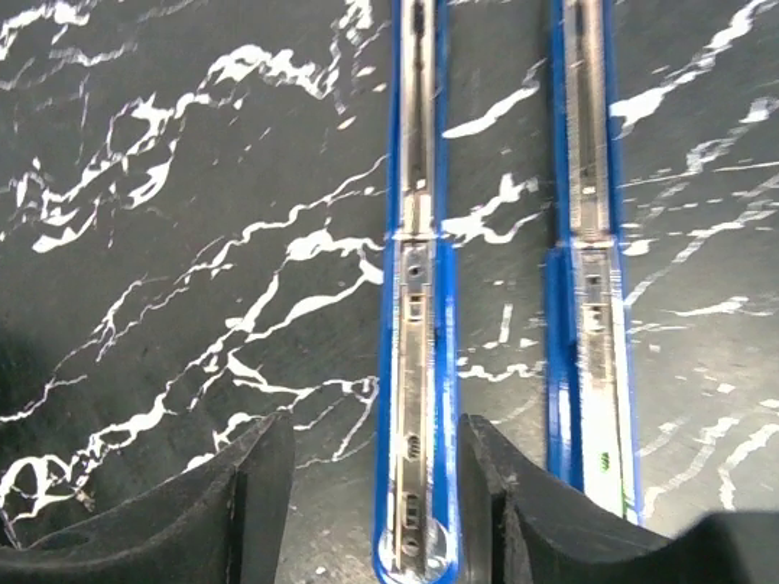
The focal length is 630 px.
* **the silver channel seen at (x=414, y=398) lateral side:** right
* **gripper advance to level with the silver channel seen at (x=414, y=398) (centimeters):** 6.7
